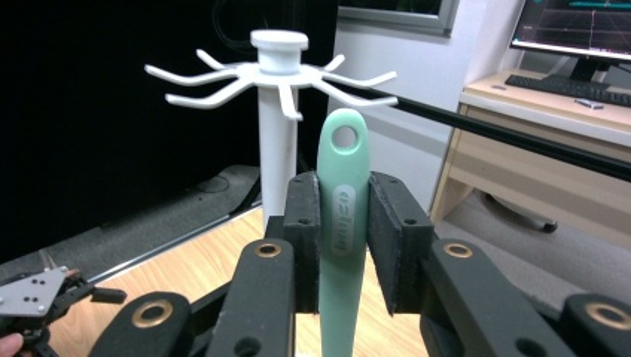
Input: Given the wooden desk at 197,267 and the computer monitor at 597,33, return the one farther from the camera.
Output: The computer monitor lies farther out.
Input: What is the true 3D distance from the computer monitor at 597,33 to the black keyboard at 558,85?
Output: Estimated: 21.6 cm.
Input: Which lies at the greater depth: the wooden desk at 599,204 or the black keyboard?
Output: It would be the black keyboard.
